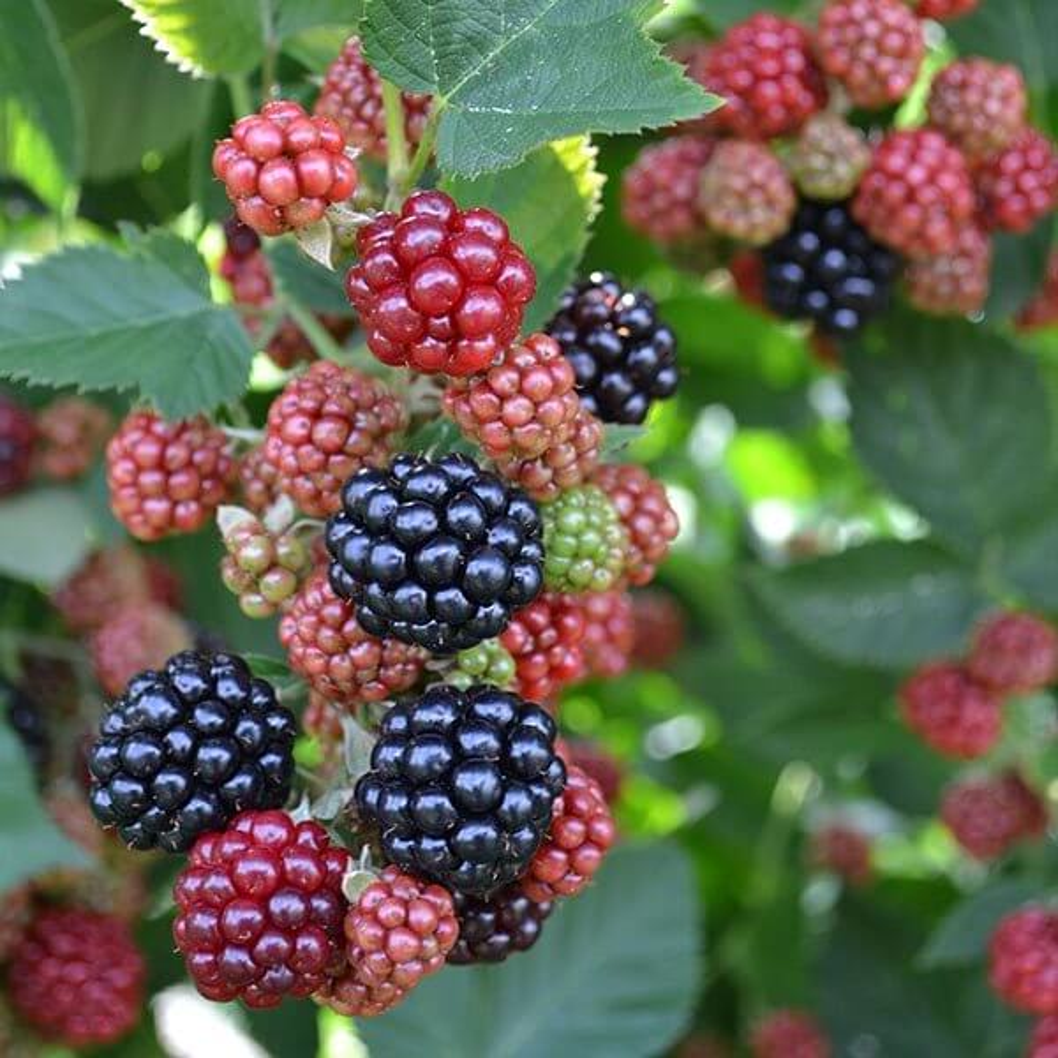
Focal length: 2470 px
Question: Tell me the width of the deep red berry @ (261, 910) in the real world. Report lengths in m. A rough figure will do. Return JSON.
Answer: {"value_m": 0.02}

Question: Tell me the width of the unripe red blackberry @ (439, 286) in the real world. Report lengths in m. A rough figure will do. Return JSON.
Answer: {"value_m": 0.02}

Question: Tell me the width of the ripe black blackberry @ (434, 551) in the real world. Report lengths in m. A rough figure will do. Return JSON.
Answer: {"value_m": 0.02}

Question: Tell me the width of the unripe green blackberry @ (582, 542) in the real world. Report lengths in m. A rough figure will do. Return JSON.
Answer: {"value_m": 0.01}

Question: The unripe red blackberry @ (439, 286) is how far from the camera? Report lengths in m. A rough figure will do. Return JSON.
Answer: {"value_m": 0.27}

